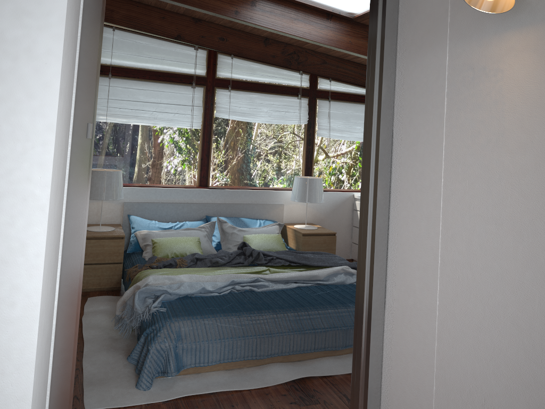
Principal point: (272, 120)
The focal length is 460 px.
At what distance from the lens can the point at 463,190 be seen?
3.94 ft

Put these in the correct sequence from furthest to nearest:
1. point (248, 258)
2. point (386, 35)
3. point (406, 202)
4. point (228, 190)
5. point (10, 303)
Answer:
point (228, 190) → point (248, 258) → point (386, 35) → point (406, 202) → point (10, 303)

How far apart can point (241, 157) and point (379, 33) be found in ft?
14.0

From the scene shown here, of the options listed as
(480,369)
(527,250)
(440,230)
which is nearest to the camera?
(527,250)

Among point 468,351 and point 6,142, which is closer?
point 6,142

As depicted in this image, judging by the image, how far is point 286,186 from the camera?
587 cm

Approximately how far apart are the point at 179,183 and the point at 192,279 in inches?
74.3

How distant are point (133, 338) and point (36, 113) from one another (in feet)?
10.4

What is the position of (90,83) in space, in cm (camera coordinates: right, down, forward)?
(-45, -9, 115)

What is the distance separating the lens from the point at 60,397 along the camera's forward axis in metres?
1.11

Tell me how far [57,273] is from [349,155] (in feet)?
17.7

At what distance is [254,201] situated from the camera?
5557 millimetres

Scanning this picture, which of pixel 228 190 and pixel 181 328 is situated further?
pixel 228 190

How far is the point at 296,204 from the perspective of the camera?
5.76 meters

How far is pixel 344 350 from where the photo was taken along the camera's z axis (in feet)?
10.6

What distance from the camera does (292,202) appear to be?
5742 millimetres

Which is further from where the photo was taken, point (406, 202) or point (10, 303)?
point (406, 202)

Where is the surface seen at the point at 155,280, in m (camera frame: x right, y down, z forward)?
(-0.88, 1.20, 3.47)

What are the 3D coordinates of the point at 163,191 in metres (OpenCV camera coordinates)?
(-1.22, 0.79, 5.16)

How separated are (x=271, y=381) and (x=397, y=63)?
7.37ft

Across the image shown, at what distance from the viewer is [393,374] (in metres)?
1.40

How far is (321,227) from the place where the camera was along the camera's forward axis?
555 centimetres

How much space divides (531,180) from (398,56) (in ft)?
1.99
